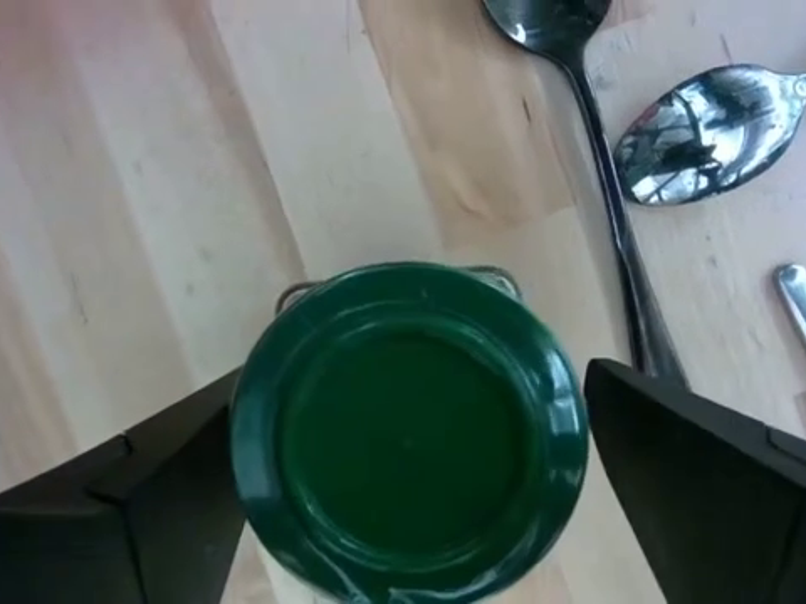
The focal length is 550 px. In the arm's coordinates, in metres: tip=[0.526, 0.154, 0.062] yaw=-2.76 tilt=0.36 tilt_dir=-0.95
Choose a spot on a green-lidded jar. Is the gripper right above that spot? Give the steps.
Green-lidded jar: pixel (412, 426)
Going straight down, the gripper lands at: (441, 391)
Offset right in the image: about -0.004 m
Offset up in the image: about 0.001 m
Image right, in the arm's axes = (cos(yaw), sin(yaw)) = (cos(-2.76), sin(-2.76)) = (-0.928, -0.372)
Image up, in the arm's axes = (-sin(yaw), cos(yaw)) = (0.372, -0.928)
Move = offset right * image right + offset up * image up = -0.004 * (-0.928, -0.372) + 0.001 * (0.372, -0.928) = (0.004, 0.001) m
Target = tip + move = (0.526, 0.154) + (0.004, 0.001) = (0.530, 0.155) m
Distance to move = sqrt(0.004^2 + 0.001^2) = 0.004 m
Lined up (within 0.02 m)? 0.004 < 0.02, so yes
